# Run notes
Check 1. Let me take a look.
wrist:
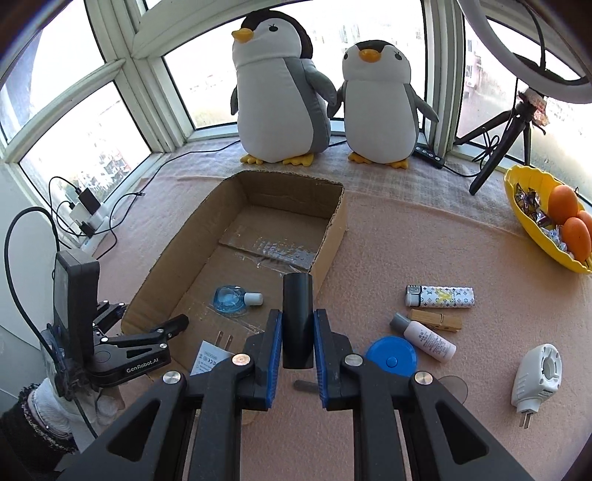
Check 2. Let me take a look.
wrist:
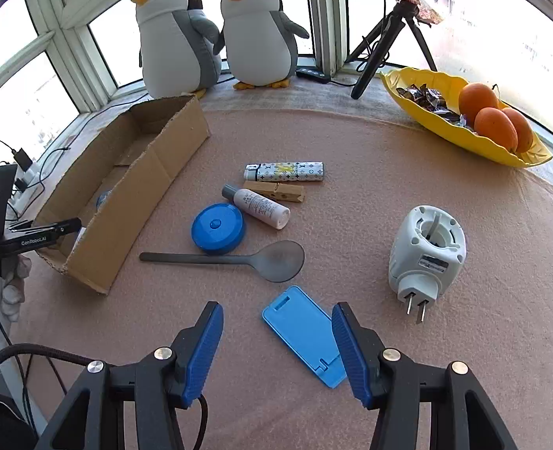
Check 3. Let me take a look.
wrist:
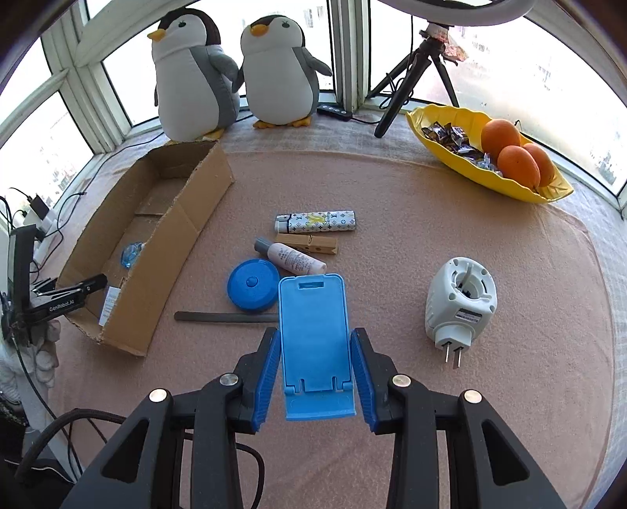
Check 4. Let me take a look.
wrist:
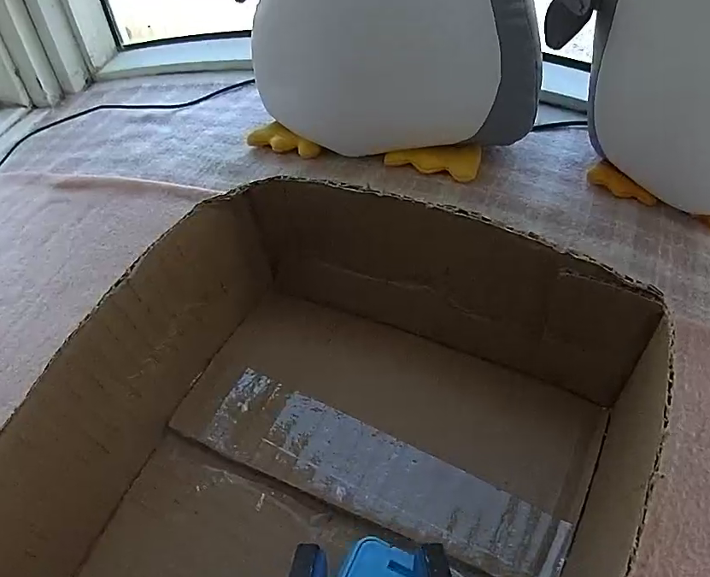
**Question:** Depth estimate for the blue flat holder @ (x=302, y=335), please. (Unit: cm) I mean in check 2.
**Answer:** 15.6 cm

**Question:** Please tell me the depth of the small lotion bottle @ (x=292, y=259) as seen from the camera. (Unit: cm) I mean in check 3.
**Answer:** 20.5 cm

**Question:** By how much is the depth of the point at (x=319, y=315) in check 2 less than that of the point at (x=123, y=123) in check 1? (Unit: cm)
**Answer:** 27.0 cm

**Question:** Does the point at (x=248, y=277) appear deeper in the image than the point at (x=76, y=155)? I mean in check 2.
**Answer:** no

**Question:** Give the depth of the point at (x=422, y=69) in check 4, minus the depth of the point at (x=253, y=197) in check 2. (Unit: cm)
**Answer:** 5.1 cm

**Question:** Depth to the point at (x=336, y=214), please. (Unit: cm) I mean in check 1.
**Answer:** 20.5 cm

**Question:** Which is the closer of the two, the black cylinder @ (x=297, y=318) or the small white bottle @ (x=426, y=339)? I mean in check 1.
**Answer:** the black cylinder

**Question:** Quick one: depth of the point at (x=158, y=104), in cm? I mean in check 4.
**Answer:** 41.1 cm

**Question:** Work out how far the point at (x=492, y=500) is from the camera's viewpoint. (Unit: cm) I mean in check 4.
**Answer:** 15.6 cm

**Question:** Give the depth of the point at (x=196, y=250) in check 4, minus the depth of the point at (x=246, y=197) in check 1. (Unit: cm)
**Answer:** -13.0 cm

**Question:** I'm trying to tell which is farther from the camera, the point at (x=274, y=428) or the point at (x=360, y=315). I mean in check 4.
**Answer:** the point at (x=360, y=315)

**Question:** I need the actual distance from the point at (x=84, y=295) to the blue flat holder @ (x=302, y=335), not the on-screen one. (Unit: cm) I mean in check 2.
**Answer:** 23.8 cm

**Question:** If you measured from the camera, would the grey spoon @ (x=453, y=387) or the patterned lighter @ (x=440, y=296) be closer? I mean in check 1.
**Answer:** the grey spoon

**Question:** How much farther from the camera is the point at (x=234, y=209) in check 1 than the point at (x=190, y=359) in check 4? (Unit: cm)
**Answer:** 11.4 cm

